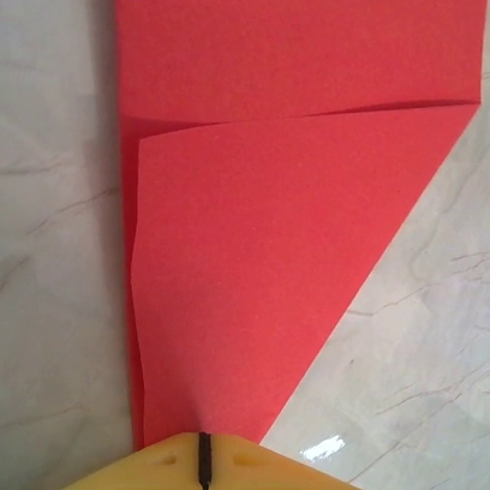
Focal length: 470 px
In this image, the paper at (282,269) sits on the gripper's right.
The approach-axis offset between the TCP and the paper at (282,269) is 18 mm.
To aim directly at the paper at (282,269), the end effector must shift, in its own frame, up.
